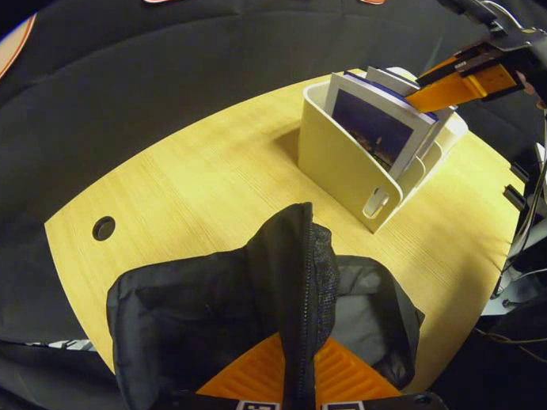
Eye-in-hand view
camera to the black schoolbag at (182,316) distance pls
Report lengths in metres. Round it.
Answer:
The depth is 0.31m.
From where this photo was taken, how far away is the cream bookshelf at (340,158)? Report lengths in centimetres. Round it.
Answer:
The depth is 40cm.
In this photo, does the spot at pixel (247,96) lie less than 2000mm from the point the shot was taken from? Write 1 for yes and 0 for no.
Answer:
1
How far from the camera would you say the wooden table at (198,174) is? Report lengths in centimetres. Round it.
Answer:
Roughly 52cm.
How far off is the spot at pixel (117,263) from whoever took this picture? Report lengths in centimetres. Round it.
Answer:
Maybe 41cm.
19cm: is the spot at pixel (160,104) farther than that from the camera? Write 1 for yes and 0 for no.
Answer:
1
